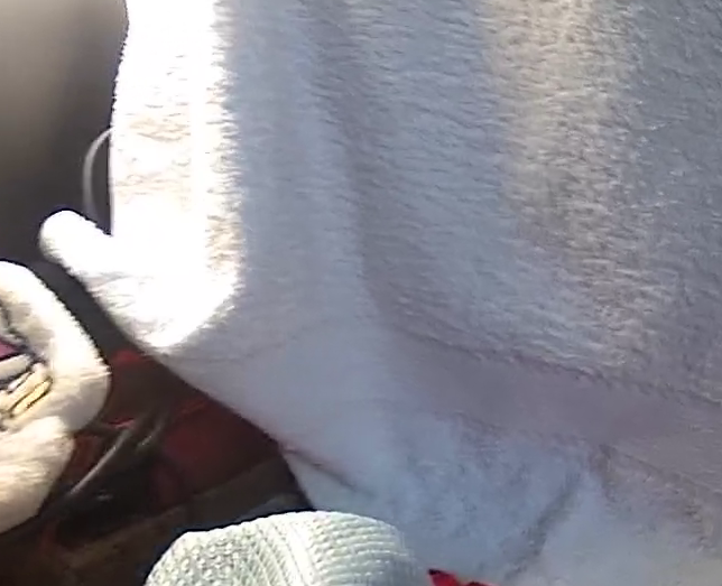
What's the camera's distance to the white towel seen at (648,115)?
approx. 26.9 cm

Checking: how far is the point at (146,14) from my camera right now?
approx. 36.0 cm

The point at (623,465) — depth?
approx. 32.5 cm

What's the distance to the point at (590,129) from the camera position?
approx. 28.2 cm

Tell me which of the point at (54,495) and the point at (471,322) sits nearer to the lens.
the point at (54,495)

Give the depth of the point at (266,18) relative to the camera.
approx. 31.5 cm

